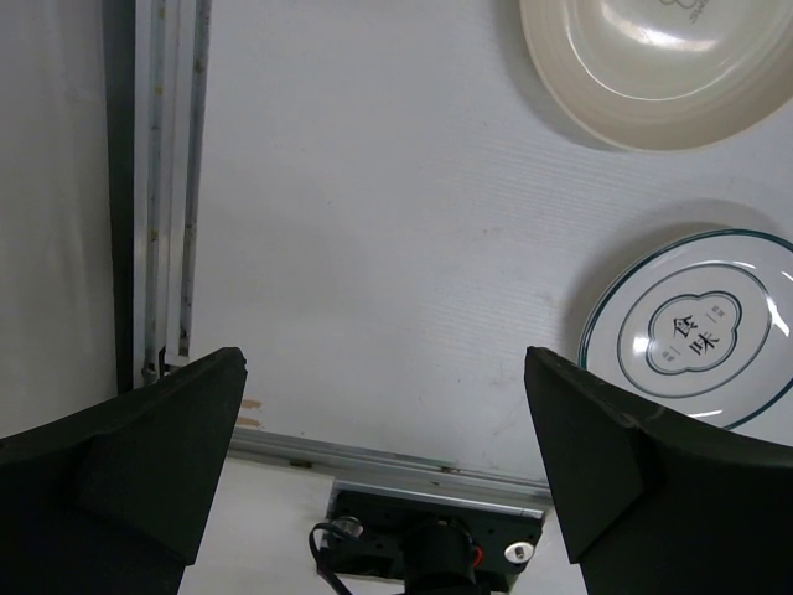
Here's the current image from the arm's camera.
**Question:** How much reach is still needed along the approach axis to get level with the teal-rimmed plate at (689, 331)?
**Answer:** 133 mm

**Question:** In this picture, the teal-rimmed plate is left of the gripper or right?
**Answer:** Right

